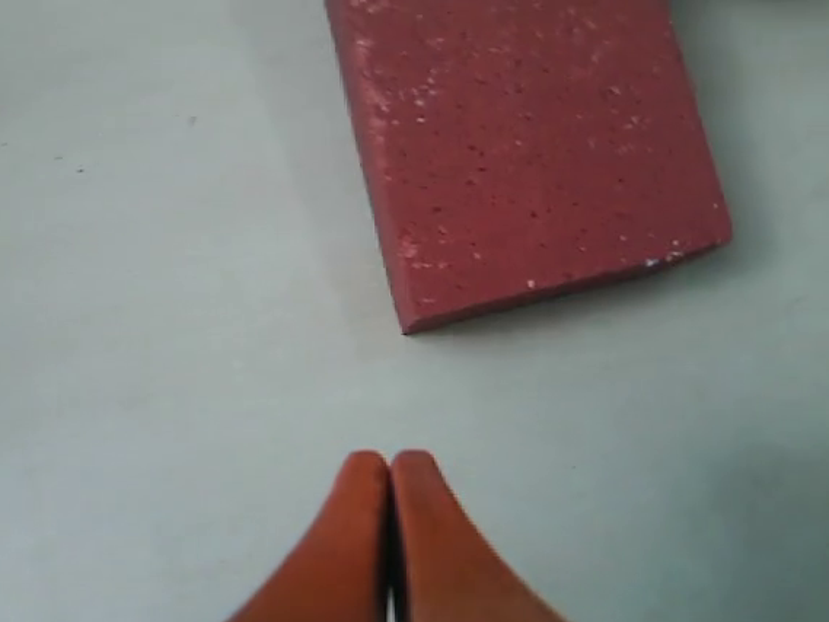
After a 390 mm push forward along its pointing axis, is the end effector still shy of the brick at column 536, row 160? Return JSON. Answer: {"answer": false}
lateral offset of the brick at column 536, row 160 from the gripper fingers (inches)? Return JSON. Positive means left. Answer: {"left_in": -2.1}
